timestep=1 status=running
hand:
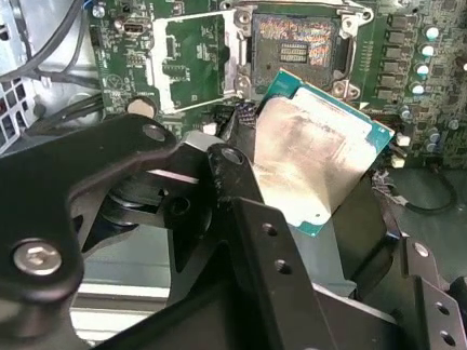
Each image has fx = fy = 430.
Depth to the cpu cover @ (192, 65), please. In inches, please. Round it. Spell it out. twelve inches
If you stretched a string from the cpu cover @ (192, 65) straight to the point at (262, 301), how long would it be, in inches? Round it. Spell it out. eleven inches
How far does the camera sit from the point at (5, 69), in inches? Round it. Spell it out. ten inches
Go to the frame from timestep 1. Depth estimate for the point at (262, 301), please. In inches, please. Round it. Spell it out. three inches
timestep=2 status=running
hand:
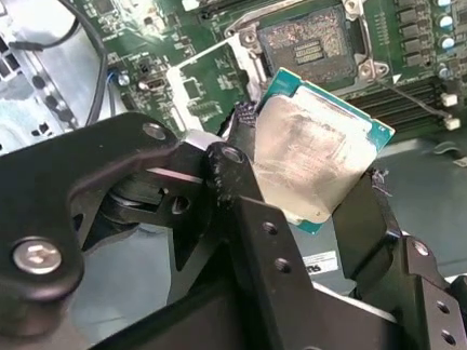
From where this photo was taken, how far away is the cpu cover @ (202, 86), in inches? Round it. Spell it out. thirteen inches
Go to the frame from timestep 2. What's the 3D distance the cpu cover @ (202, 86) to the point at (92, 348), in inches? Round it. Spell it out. eleven inches
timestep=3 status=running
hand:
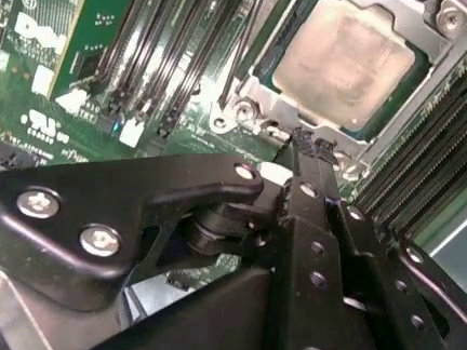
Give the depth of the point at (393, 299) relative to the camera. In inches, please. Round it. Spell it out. three inches
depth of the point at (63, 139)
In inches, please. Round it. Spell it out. eight inches
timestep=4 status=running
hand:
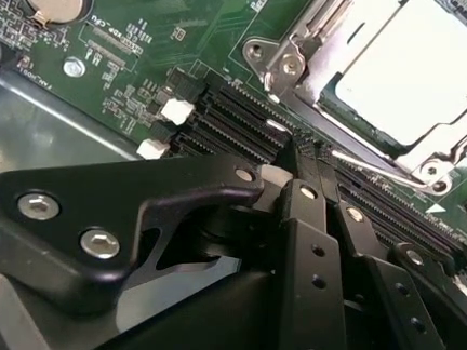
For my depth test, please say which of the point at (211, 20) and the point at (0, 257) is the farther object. the point at (211, 20)
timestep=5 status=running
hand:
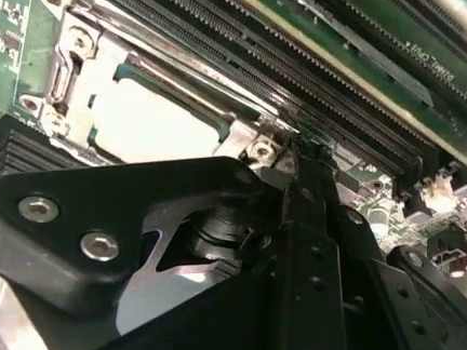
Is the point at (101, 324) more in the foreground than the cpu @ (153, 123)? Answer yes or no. yes
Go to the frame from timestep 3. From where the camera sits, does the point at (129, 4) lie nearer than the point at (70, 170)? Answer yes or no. no
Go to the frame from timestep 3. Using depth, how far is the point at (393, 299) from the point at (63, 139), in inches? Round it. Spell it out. six inches
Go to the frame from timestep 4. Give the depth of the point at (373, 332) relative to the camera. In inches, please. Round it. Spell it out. three inches
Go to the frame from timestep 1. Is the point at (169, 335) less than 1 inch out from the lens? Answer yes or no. no
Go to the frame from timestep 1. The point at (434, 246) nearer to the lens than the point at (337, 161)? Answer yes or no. no
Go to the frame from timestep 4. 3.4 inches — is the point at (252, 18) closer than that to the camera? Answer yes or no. no
